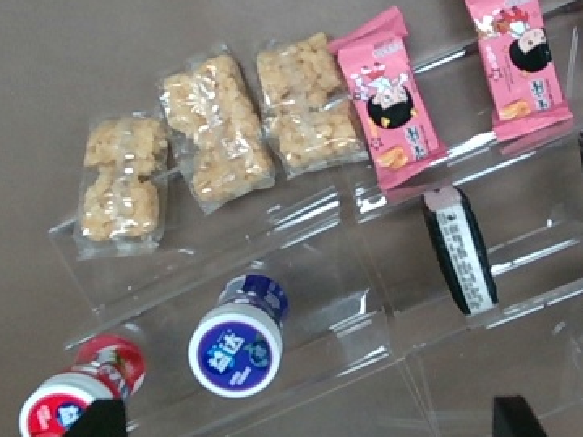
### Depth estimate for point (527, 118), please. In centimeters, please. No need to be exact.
~44 cm.

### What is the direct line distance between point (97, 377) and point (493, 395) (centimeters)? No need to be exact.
~33 cm.

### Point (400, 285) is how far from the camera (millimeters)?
~537 mm.

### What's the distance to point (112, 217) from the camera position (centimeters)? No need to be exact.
~50 cm.

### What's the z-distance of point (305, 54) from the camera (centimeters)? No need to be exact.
~48 cm.

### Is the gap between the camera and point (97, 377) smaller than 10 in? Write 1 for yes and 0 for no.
0

